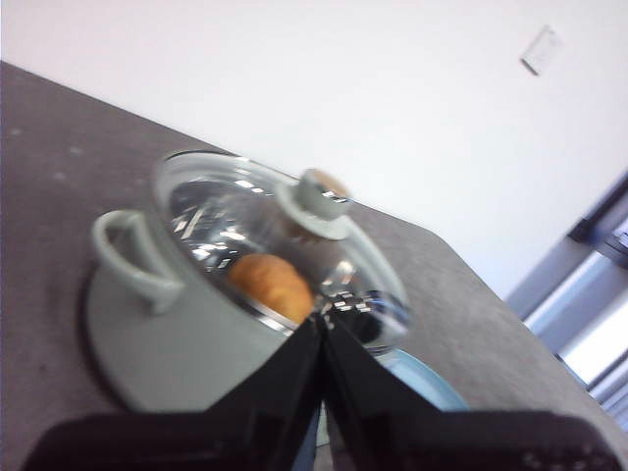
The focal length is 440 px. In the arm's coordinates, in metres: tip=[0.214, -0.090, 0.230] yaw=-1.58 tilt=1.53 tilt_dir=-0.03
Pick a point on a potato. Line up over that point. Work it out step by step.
Potato: pixel (272, 281)
Where the gripper would land: below the picture
Offset right in the picture ≈ 0.018 m
Offset up in the picture ≈ 0.212 m
Picture right, in the arm's axes = (cos(yaw), sin(yaw)) = (cos(-1.58), sin(-1.58)) = (-0.009, -1.000)
Picture up, in the arm's axes = (-sin(yaw), cos(yaw)) = (1.000, -0.009)
Move = offset right · picture right + offset up · picture up = 0.018 · (-0.009, -1.000) + 0.212 · (1.000, -0.009) = (0.212, -0.020) m
Target = tip + move = (0.214, -0.090) + (0.212, -0.020) = (0.426, -0.110) m
Distance to move = √(0.212² + (-0.020)²) = 0.213 m
Lined up before moving (within 0.02 m)? 0.213 ≥ 0.02, so no
